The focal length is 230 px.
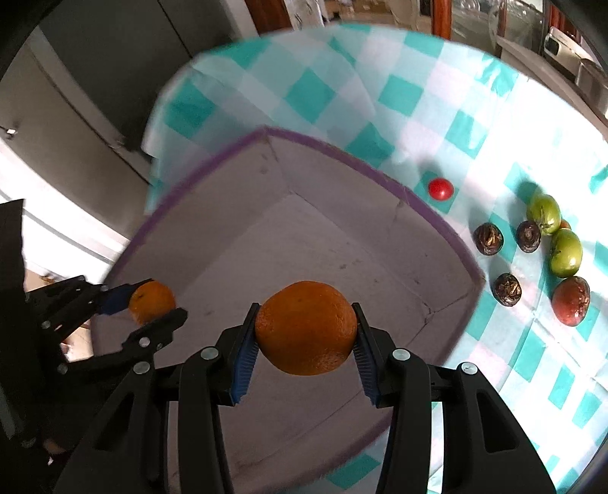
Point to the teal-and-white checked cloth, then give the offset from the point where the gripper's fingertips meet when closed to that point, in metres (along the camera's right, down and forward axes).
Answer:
(312, 91), offset (0.006, -0.232, 0.108)

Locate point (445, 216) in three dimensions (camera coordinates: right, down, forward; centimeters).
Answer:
(17.7, -4.5, 25.6)

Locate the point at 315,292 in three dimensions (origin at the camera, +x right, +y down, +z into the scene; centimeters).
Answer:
(0.4, 1.7, 9.5)

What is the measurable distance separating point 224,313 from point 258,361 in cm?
7.2

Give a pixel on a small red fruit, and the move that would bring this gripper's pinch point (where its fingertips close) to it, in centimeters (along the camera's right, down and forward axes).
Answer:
(440, 188), offset (16.5, -11.4, 11.8)

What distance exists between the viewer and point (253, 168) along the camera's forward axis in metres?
0.243

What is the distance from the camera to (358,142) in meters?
0.286

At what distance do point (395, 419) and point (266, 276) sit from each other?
0.235m

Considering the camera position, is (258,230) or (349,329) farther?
(258,230)

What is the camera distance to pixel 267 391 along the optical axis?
217mm

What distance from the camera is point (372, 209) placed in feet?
0.654

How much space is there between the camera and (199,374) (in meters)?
0.061

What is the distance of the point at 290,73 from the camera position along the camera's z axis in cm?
21.2

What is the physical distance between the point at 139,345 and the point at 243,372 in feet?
0.292

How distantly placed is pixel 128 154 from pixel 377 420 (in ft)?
1.952

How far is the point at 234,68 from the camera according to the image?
6.89 inches

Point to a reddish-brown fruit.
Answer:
(570, 300)

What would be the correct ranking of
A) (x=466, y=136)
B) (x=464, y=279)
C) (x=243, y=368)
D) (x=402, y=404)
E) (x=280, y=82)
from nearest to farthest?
(x=402, y=404)
(x=243, y=368)
(x=464, y=279)
(x=280, y=82)
(x=466, y=136)

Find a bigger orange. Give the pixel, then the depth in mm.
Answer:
(306, 326), 85 mm

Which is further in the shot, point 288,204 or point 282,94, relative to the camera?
point 288,204

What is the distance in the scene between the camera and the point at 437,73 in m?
0.217
